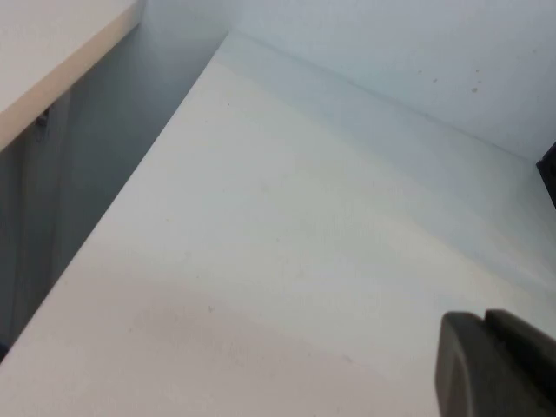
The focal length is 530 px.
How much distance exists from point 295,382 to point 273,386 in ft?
0.042

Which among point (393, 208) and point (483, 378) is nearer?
point (483, 378)

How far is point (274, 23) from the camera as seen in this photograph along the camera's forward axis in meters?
0.553

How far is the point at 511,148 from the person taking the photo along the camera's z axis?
1.961 ft

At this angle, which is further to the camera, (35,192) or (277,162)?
(35,192)

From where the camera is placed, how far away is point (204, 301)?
277 mm

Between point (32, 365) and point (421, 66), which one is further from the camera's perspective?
point (421, 66)

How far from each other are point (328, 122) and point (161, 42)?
0.736 feet

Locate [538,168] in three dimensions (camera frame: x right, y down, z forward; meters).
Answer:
(0.297, -0.058, 0.600)

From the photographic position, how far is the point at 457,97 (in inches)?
22.51

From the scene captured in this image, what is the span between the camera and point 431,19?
0.528 metres

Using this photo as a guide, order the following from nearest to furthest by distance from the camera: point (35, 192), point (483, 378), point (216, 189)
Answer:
point (483, 378), point (216, 189), point (35, 192)

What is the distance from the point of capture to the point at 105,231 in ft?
0.935

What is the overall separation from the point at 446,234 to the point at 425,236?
26 millimetres

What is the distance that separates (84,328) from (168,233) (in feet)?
0.262

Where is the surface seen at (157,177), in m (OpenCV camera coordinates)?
(-0.074, -0.027, 0.334)

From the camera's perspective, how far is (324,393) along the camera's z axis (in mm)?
266

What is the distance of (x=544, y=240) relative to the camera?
0.479m

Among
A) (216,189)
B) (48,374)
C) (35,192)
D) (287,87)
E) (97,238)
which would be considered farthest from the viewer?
(35,192)

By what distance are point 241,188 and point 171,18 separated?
11.57 inches

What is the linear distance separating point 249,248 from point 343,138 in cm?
19.5

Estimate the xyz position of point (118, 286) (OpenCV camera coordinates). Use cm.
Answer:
(-7.8, 3.3, 26.2)

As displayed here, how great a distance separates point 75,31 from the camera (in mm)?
445
